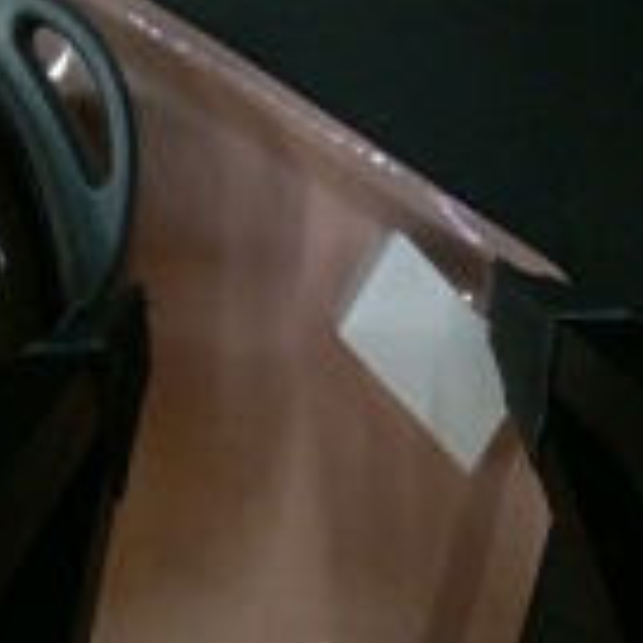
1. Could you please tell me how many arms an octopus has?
An octopus has eight arms.
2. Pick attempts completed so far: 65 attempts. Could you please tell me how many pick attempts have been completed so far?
So far, 65 attempts have been completed.
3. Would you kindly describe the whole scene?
The dim, slightly blurry photo looks down into a shiny, pinkish-brown tray-like container with a whitish, block-like object lying in it. Dark gripper fingers reach in from both sides, and a dark grey loop-shaped part is visible at the upper left. The area beyond the container is very dark.
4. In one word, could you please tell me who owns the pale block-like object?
Unknown
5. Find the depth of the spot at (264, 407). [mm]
221 mm
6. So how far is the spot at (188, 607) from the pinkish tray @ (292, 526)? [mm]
36 mm
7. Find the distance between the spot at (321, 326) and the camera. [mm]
219 mm
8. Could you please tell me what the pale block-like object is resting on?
It is resting in a shiny, pinkish-brown tray-like container.
